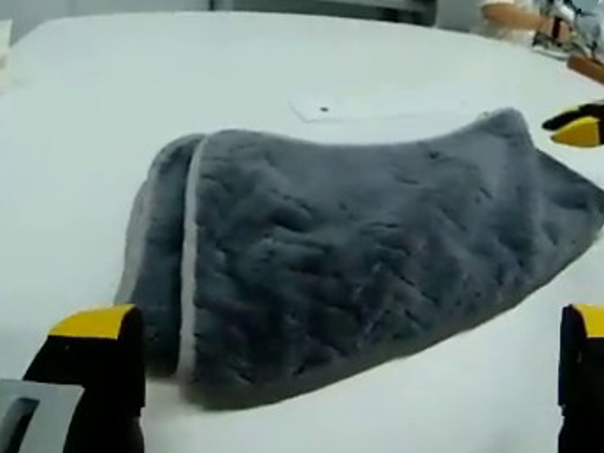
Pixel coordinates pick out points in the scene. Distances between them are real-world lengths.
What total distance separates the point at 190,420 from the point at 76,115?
31.8cm

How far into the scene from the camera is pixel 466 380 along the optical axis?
16.8 cm

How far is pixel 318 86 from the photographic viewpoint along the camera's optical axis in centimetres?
45.1

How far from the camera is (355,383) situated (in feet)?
0.550

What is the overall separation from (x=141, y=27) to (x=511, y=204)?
0.709 m

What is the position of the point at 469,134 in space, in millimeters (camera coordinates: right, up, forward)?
(151, 80, 303)

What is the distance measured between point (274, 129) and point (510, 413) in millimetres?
303

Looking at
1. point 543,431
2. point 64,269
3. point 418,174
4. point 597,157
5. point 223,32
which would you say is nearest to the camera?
point 543,431

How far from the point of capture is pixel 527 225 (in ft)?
0.705

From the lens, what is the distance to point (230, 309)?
15.7cm

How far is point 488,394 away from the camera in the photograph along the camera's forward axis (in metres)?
0.161

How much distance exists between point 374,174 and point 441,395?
0.148 m

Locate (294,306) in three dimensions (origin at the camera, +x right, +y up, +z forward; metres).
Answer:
(-0.004, -0.035, 0.162)

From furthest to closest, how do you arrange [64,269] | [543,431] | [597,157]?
[597,157]
[64,269]
[543,431]

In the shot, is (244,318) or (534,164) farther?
(534,164)

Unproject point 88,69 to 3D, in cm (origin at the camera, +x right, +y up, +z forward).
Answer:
(-30.2, 19.4, 41.8)

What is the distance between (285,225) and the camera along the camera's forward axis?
0.640 ft

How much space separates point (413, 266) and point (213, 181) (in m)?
0.117

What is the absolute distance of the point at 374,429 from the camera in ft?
0.488

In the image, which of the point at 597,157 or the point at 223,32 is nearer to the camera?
the point at 597,157

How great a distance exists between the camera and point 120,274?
0.196m

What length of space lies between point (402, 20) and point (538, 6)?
155.4 cm

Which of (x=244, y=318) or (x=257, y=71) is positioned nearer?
(x=244, y=318)
